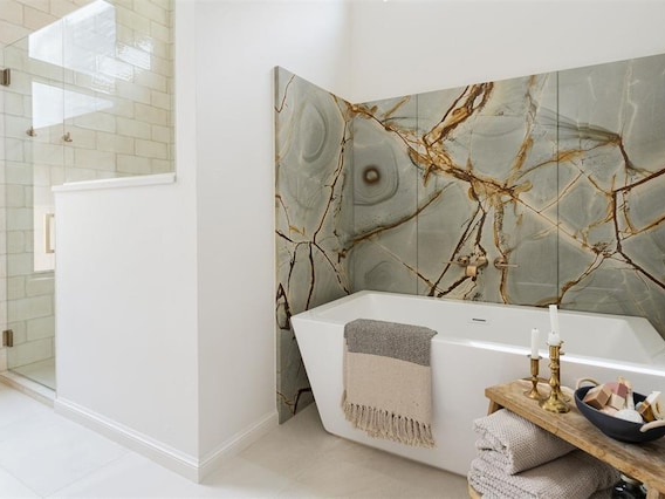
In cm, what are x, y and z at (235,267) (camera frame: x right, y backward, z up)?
(-49, -213, -9)

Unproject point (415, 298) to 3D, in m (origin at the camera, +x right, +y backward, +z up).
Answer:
(0.55, -2.81, -0.32)

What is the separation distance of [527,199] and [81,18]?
288cm

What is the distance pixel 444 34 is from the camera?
2.81 m

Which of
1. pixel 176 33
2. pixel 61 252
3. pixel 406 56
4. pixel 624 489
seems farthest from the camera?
pixel 406 56

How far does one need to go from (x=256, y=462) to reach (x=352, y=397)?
1.88 ft

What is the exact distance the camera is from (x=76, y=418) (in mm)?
2424

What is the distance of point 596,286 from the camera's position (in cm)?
241

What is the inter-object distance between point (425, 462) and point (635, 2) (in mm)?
2639

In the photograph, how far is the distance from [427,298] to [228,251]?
4.59 feet

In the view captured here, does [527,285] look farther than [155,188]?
Yes

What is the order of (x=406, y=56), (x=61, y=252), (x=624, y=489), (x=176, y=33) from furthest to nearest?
(x=406, y=56)
(x=61, y=252)
(x=176, y=33)
(x=624, y=489)

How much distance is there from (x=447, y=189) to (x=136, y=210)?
6.15 feet

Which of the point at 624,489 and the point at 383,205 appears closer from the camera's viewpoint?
the point at 624,489

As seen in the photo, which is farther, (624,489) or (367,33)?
(367,33)

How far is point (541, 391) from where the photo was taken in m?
1.48

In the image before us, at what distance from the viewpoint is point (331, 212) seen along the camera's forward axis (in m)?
2.91

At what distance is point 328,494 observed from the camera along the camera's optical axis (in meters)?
1.83

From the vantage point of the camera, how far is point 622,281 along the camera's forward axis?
2.35 meters

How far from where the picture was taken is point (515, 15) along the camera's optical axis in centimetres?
258

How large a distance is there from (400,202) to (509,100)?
92cm

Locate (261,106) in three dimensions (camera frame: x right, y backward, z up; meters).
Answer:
(-0.38, -2.28, 0.77)

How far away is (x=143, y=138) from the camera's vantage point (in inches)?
88.0
